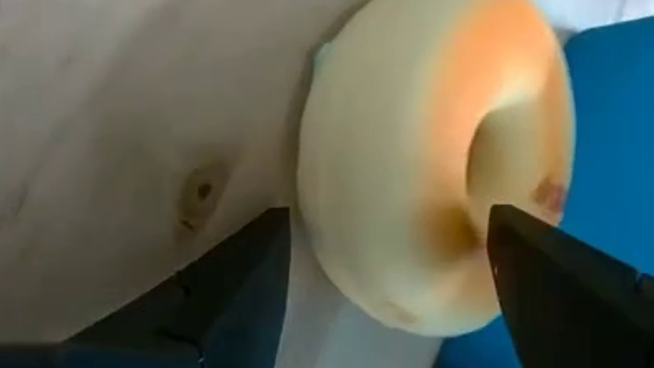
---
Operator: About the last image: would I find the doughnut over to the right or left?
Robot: Right
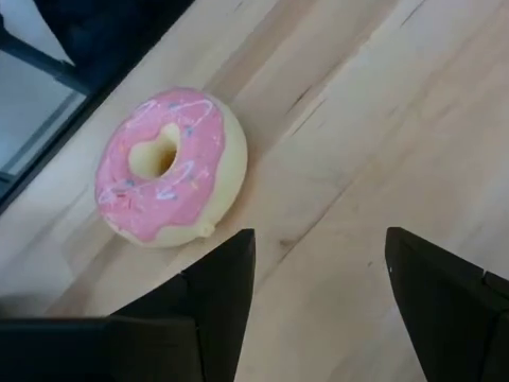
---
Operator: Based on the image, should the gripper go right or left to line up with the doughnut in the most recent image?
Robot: Left
